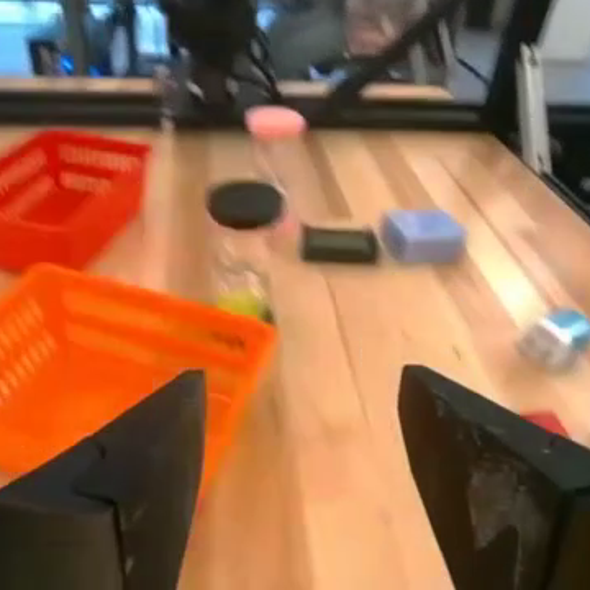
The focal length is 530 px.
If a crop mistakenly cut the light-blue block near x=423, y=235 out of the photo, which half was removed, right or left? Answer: right
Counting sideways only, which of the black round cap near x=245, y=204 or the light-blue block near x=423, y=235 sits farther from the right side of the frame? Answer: the black round cap
